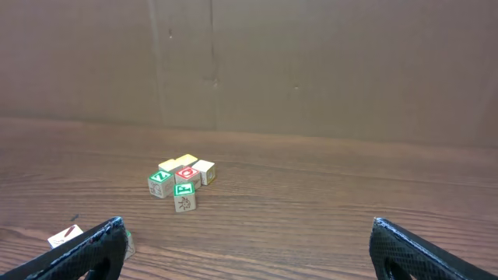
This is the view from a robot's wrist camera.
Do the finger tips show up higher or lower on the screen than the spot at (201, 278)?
Higher.

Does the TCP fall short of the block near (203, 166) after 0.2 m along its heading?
Yes.

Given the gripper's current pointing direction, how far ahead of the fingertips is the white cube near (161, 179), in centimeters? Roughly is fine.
27 cm.

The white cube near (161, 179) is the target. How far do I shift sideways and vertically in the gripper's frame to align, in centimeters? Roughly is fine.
14 cm to the left and 15 cm down.

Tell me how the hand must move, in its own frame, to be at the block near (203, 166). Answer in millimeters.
78 mm to the left, 154 mm down and 309 mm forward.

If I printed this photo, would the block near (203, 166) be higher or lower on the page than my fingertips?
Higher.

